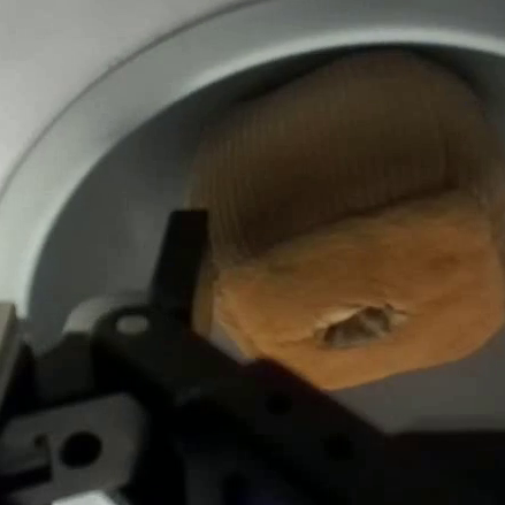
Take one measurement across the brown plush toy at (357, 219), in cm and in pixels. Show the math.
Real size ≈ 5.8 cm
Edges: (320, 69), (395, 373)
Size in pixels = √((395 − 320)² + (373 − 69)²) = 313 px
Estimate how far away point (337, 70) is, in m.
0.147
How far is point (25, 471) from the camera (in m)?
0.094
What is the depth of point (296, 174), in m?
0.143
